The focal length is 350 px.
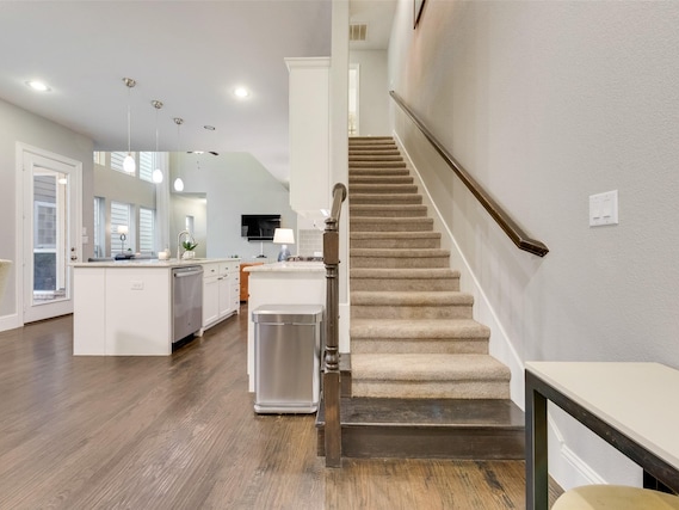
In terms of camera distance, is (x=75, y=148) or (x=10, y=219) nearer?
(x=10, y=219)

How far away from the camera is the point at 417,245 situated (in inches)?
131

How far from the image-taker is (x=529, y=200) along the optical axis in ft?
5.92

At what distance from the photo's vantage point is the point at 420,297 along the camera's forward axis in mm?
2591

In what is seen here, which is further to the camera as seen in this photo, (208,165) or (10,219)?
(208,165)

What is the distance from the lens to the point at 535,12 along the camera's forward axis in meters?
1.74

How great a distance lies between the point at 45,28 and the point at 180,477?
392cm

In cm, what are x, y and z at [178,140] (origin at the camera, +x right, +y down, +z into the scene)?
(-285, -203, 619)

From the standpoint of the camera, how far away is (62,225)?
18.0ft

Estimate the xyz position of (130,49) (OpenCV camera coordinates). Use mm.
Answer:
(-2079, -2044, 3478)

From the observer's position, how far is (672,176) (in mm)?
1048

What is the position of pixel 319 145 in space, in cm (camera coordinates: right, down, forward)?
(-16, -86, 275)

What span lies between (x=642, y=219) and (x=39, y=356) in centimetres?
471

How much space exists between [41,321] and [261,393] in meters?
4.75

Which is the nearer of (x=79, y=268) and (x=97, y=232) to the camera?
(x=79, y=268)

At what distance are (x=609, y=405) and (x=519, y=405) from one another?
1.37 meters

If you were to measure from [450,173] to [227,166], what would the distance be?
27.5 feet

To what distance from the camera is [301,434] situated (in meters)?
2.02

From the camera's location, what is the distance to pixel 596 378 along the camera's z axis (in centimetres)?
87

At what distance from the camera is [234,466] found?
170 centimetres

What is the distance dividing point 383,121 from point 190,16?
186 inches

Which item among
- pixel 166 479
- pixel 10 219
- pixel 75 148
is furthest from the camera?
pixel 75 148

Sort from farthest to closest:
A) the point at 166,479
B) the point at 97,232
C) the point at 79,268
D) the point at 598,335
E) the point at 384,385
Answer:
the point at 97,232 → the point at 79,268 → the point at 384,385 → the point at 166,479 → the point at 598,335
